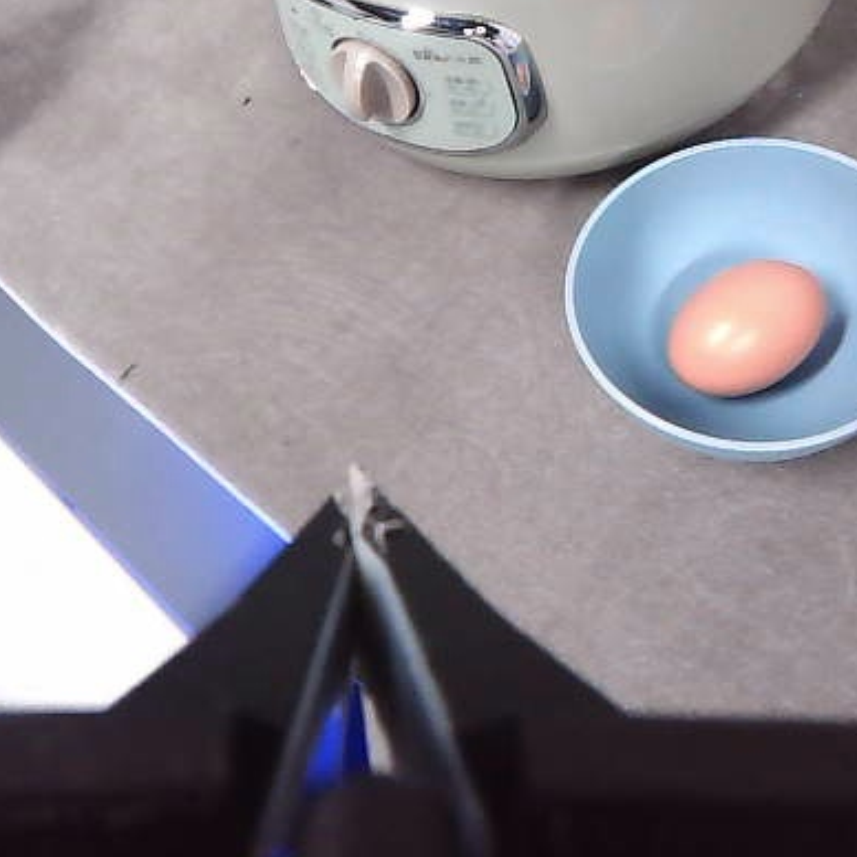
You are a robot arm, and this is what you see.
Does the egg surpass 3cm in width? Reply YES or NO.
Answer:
YES.
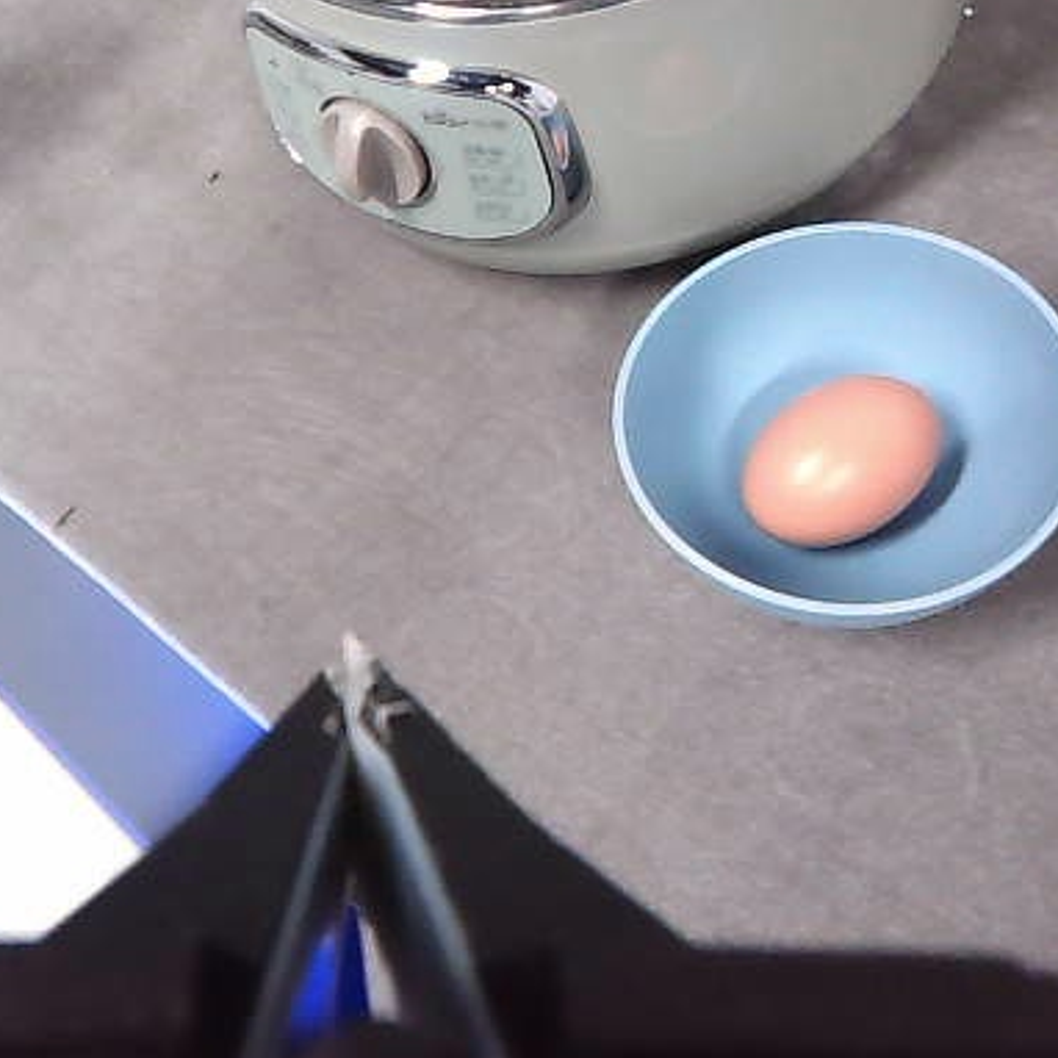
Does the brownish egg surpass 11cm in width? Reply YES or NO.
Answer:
NO.
